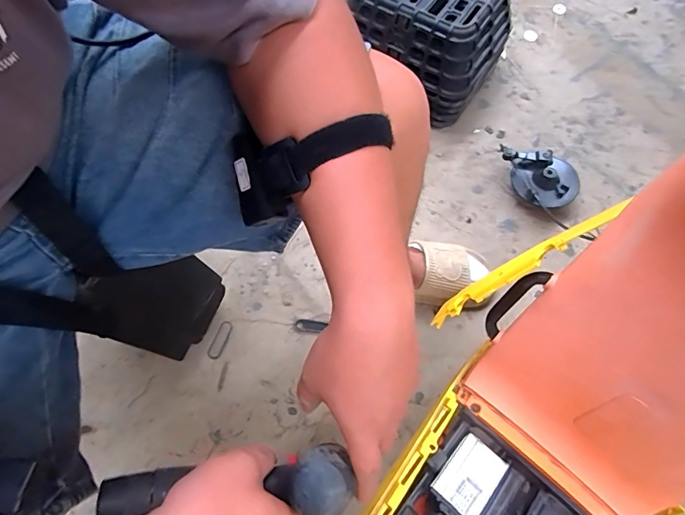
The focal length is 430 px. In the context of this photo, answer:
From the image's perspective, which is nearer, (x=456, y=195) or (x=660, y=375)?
(x=660, y=375)

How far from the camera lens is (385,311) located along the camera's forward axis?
0.899 ft

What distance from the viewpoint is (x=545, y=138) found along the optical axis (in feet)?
3.161

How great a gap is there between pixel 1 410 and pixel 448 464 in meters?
0.525

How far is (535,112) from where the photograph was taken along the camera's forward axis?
982 mm

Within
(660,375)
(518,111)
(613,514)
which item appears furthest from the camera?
(518,111)

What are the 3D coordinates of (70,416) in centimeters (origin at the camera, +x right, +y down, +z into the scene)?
(-27.0, 15.8, 43.0)

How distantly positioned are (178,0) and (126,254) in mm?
289

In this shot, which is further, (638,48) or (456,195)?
(638,48)

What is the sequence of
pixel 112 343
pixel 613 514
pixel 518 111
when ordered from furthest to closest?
pixel 518 111 → pixel 112 343 → pixel 613 514

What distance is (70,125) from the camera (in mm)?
375

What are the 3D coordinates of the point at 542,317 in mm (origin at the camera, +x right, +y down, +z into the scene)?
(251, 76, 546)

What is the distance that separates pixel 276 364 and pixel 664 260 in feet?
1.998

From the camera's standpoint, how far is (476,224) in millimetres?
887

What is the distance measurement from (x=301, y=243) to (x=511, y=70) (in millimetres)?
644

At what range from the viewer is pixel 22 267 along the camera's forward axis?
39.9 cm

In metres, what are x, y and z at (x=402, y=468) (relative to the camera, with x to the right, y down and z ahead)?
(0.082, 0.288, 0.593)

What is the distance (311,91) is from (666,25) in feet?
3.989

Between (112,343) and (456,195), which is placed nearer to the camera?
(112,343)

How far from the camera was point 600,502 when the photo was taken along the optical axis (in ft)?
1.915

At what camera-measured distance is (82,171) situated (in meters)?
0.390

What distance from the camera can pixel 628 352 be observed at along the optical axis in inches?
18.73

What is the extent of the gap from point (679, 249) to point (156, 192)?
469 mm
